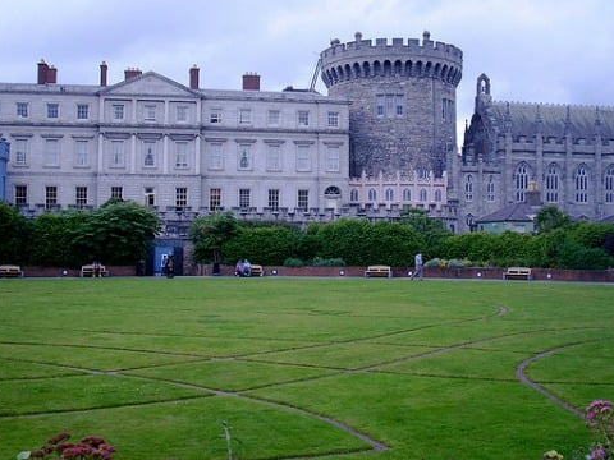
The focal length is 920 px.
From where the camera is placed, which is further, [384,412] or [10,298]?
[10,298]

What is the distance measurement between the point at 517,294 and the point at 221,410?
78.5ft

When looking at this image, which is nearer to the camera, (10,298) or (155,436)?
(155,436)

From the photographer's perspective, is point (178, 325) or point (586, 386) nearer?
point (586, 386)

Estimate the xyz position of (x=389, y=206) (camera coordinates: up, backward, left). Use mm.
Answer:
(1891, -73123, -6590)

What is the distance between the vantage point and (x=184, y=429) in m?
12.0

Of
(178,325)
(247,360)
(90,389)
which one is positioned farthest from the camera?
(178,325)

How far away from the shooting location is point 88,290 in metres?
37.0

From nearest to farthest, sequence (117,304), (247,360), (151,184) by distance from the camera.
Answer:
(247,360), (117,304), (151,184)

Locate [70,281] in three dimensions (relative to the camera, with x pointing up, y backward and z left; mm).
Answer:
(-2546, -45189, 11605)

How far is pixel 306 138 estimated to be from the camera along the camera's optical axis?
78.7 metres

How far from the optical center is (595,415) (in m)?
7.51

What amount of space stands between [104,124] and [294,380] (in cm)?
6285

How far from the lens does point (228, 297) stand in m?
33.6

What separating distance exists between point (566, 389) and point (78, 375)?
820 cm

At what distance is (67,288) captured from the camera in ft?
127

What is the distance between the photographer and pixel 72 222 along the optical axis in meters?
54.1

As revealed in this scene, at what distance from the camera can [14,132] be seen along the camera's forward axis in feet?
246

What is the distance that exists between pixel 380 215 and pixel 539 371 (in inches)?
2157

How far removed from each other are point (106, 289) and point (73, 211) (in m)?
19.8

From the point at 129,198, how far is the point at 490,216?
30010 millimetres

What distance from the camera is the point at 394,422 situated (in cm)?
1238

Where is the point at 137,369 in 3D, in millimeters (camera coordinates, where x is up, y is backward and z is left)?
(-2524, -16578, 3054)
